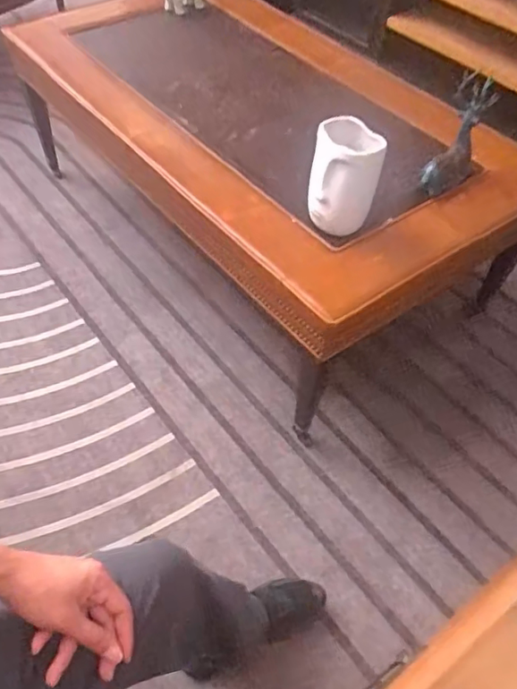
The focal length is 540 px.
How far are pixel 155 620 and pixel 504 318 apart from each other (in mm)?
1369

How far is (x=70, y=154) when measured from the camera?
1901 mm

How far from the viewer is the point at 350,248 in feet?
3.737

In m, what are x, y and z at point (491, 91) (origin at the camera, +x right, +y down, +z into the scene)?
(0.465, -0.502, 1.180)

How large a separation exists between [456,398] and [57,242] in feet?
4.487

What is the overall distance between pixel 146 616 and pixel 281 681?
0.556 m

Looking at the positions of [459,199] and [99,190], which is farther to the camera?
[99,190]

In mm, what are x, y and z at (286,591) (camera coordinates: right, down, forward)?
(56, 486, 1035)

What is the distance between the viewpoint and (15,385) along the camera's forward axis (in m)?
1.416

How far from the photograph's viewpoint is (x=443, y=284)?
1.226 metres

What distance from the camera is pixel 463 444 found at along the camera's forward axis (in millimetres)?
1360

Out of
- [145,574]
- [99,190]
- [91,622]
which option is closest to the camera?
[91,622]

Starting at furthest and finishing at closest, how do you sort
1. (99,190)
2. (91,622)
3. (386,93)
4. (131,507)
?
(99,190)
(386,93)
(131,507)
(91,622)

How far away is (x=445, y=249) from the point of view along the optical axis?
113.0cm

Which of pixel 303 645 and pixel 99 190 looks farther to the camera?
pixel 99 190

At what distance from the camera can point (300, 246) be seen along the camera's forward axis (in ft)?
3.748

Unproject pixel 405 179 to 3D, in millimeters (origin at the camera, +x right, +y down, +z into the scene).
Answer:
(361, -403, 1417)

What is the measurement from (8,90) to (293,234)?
1842 mm

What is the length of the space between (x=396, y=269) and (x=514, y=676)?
29.41 inches

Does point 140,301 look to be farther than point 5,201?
No

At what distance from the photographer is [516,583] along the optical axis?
1.712 feet

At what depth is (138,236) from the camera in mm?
1847

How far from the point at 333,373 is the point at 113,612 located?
1.004 metres
